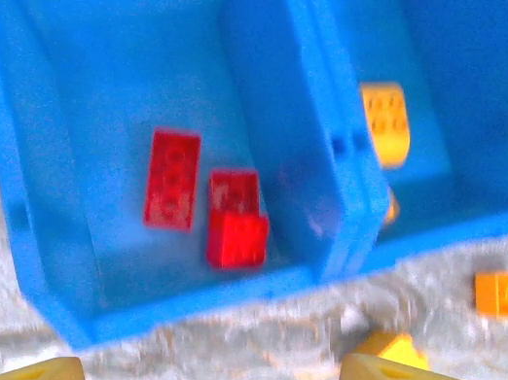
Question: Is the yellow brick at x=382, y=99 or the red lego at x=173, y=169 located closer to the gripper's fingertips?
Answer: red lego

Question: To get the yellow brick at x=382, y=99 over to the blue bin at x=80, y=77, would it have to go right or left in the image?
Answer: left

Question: To land on the blue bin at x=80, y=77, should the red lego at x=173, y=169 move up or down on screen?
Answer: up

